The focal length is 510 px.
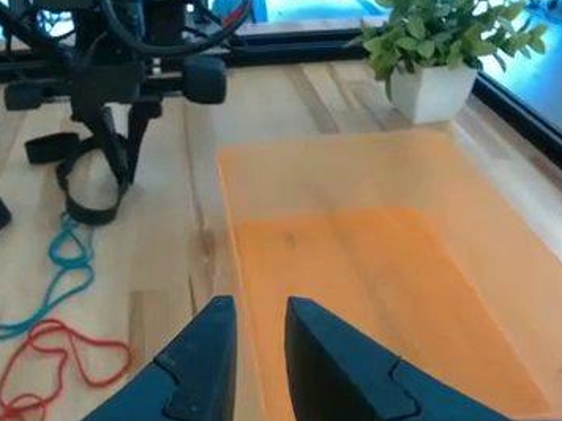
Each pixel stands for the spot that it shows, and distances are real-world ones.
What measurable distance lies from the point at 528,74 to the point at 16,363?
10.634 feet

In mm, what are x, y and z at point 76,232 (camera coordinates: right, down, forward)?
(-171, 18, 413)

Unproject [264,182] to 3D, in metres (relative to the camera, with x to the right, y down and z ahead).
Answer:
(-0.015, -0.023, 0.424)

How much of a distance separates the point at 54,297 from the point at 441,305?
274 millimetres

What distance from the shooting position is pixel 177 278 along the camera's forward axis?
0.378m

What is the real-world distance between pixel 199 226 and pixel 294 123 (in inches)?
8.12

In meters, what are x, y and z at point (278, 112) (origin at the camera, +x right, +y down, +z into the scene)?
(-0.005, -0.112, 0.604)

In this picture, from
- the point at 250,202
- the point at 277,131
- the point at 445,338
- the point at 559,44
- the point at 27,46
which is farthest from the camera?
the point at 559,44

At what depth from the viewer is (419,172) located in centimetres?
45.2

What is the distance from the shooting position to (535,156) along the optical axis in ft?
1.772

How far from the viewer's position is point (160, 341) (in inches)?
12.95

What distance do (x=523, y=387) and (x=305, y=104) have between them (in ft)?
1.304

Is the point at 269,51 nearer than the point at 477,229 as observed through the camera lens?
No

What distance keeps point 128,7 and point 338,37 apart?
43.6 centimetres

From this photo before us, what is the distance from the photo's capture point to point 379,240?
16.65 inches

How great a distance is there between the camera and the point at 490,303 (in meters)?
0.372

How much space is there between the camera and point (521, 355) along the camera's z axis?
337 mm

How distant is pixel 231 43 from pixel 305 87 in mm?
138

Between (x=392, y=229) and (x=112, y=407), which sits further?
(x=392, y=229)

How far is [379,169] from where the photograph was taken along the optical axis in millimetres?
445

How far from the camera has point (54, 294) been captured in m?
0.356

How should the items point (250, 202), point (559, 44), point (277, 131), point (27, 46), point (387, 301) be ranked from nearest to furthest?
1. point (387, 301)
2. point (250, 202)
3. point (277, 131)
4. point (27, 46)
5. point (559, 44)

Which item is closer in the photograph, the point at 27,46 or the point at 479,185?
the point at 479,185
